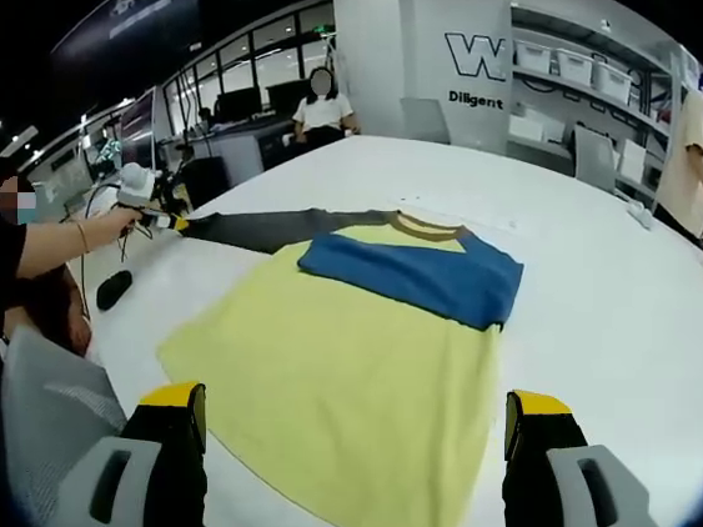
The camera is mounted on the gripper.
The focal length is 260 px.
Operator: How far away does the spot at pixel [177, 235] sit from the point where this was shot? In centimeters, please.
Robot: 50.5 centimeters.
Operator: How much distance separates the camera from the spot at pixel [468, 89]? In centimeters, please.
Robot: 193.7 centimeters.
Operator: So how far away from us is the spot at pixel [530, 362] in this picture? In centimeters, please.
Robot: 22.0 centimeters.
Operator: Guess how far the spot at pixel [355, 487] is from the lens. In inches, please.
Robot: 5.9 inches.
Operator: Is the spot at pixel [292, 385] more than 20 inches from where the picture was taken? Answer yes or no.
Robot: No.
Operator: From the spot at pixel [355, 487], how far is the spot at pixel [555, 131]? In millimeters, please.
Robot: 2508 millimeters.
